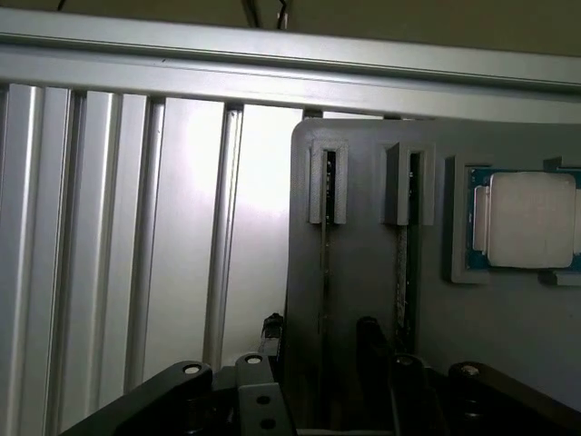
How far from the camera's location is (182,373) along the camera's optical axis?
98 mm

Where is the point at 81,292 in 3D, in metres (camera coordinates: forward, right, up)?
(0.180, -0.106, -0.036)

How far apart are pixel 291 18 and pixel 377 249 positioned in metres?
1.049

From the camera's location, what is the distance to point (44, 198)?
17.9cm

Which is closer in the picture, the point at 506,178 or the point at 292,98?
the point at 506,178

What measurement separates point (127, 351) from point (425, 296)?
150mm

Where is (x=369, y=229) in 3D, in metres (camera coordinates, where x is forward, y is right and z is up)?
(0.167, 0.037, -0.003)

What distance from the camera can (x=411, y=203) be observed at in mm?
150

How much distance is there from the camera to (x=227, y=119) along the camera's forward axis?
0.180 metres

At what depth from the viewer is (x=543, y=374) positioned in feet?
0.550

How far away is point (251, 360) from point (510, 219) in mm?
124

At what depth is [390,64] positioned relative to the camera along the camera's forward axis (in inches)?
6.84

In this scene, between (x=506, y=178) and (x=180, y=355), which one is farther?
(x=180, y=355)

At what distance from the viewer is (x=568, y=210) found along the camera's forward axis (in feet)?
0.503

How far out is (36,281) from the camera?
0.590 ft

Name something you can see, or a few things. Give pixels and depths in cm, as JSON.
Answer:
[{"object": "ram", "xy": [324, 264], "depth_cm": 16.1}, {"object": "grey holder", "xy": [363, 264], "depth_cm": 16.7}]

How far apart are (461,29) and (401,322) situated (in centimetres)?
112.0
